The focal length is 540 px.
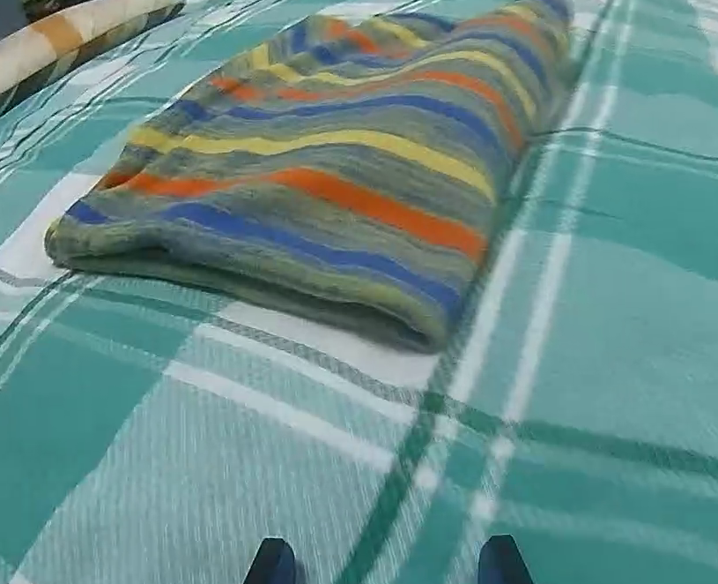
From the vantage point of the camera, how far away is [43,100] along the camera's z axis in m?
0.420

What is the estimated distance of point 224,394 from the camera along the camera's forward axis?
0.140 metres

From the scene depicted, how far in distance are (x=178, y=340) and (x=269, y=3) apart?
525 millimetres

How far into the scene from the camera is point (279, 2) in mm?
542

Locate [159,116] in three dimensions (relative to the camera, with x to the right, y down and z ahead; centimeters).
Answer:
(-9.8, -9.2, 25.1)

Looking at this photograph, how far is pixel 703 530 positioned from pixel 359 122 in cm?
17.1

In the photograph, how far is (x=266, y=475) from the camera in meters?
0.120

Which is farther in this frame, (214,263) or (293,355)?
(214,263)

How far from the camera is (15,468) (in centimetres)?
13.2

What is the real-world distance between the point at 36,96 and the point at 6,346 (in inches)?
15.09

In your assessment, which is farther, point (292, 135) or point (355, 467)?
point (292, 135)

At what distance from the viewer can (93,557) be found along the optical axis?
10.8 cm

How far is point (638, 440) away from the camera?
0.368ft

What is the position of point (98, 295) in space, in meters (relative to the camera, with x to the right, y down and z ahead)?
(-0.097, -0.003, 0.186)

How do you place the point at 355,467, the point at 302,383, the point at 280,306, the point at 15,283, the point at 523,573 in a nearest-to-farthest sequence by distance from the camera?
the point at 523,573, the point at 355,467, the point at 302,383, the point at 280,306, the point at 15,283

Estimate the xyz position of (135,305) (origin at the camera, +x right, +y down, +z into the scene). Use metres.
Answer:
(-0.077, 0.002, 0.177)

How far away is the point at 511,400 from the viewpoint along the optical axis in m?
0.126

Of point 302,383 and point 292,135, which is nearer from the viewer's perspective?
point 302,383

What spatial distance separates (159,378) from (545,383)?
0.106m

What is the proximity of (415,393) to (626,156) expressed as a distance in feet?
0.499

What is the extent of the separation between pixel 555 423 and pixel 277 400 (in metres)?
0.070

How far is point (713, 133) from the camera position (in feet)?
0.724

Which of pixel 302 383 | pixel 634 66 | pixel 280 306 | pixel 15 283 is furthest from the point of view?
pixel 634 66
